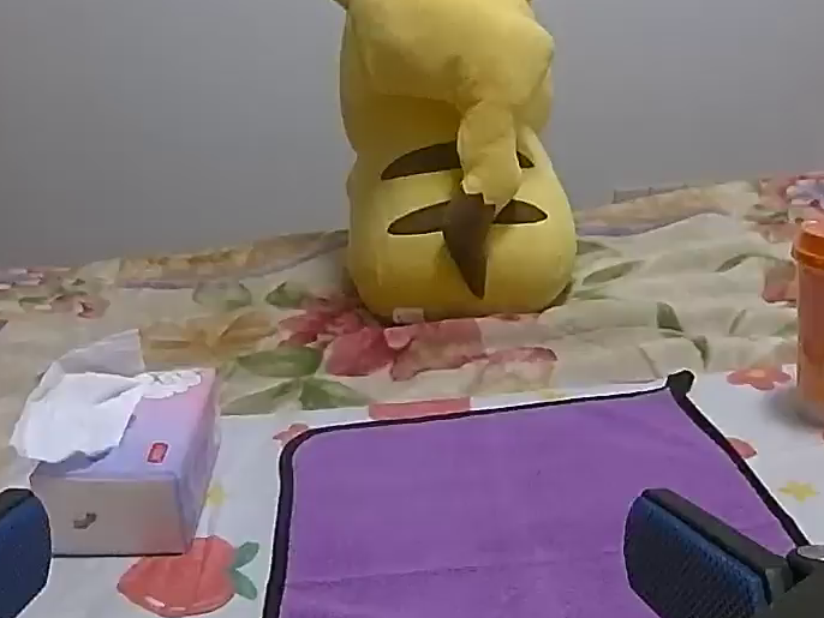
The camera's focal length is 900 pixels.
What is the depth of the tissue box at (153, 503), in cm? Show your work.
True size ≈ 7.4 cm
Edges: (121, 440), (179, 553)
Size in pixels = √((179 - 121)² + (553 - 440)²) = 127 px
Depth = focal length · true size / size in pixels = 900 · 7.4 / 127 = 52.4 cm
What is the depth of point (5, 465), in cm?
64.0
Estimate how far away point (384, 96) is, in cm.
86.9
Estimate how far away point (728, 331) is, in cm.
78.2
